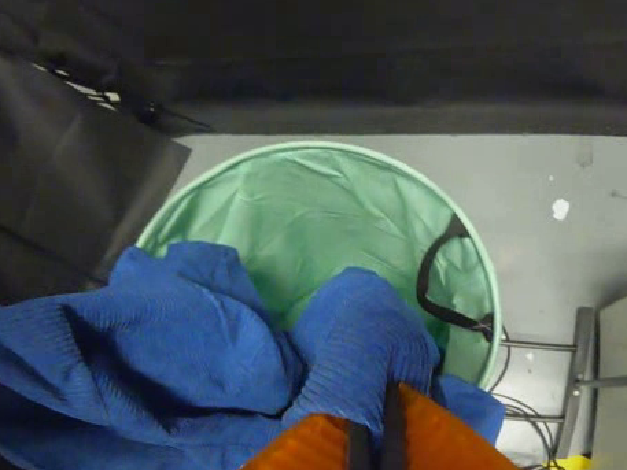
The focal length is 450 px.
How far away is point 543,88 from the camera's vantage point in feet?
2.440

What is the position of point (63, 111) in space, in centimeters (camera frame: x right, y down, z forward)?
(-56.0, -29.3, 82.4)

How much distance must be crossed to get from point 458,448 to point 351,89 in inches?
33.31

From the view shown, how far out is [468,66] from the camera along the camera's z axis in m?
0.729

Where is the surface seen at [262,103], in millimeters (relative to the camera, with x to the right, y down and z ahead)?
(-116, -322, 916)

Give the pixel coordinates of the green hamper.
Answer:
[308, 213]

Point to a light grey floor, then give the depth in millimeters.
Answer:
(623, 200), 756 millimeters

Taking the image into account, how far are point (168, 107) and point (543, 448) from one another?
1.108 m

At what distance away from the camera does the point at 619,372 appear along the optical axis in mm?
539

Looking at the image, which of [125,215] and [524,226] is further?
[125,215]

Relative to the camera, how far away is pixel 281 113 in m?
0.939

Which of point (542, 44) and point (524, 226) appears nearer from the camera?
point (542, 44)

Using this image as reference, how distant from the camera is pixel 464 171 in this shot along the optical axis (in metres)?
0.888

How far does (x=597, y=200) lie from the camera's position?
77.6cm

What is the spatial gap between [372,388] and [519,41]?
0.751 metres

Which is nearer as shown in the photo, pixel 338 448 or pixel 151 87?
pixel 338 448

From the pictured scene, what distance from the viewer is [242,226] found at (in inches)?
20.96

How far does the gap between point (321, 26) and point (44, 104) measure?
2.023ft

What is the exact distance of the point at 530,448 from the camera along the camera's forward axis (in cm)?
63.2

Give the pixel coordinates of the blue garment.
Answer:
[144,365]
